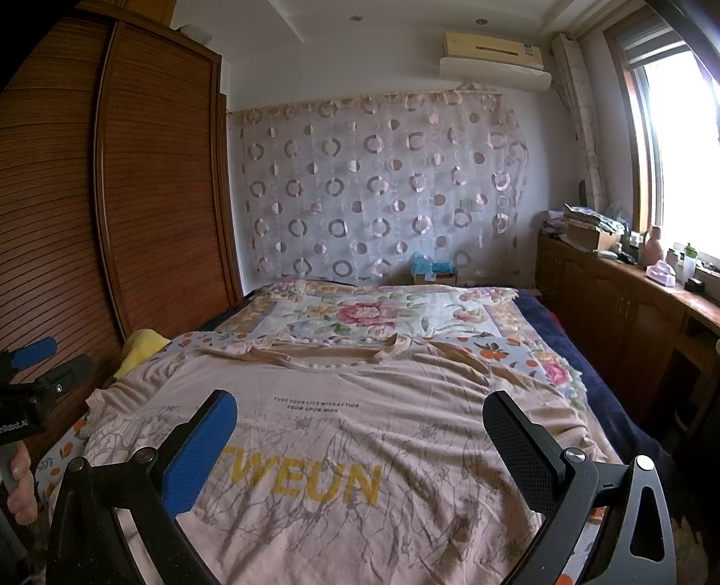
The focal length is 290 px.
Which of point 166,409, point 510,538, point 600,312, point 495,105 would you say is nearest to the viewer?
point 510,538

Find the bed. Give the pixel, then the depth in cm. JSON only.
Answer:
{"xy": [372, 314], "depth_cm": 123.5}

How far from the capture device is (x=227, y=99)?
192.9 cm

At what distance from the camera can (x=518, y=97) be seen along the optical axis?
1.600 meters

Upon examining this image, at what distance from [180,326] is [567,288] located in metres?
2.109

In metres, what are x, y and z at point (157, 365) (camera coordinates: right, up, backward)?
(-0.356, -0.122, -0.408)

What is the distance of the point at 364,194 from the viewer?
6.649 feet

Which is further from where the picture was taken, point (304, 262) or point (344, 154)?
point (304, 262)

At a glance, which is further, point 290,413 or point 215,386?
point 215,386

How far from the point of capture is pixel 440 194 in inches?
76.87

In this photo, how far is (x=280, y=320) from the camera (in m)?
1.194

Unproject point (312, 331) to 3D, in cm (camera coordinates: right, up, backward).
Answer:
(-18.1, -15.1, -110.3)

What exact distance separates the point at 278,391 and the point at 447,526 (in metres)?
0.261

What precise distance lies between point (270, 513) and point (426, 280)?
1827 millimetres

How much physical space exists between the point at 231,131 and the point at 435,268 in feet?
6.498

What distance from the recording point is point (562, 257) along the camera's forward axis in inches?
61.71

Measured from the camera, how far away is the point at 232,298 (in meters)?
1.410

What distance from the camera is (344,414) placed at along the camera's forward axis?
31.0 centimetres
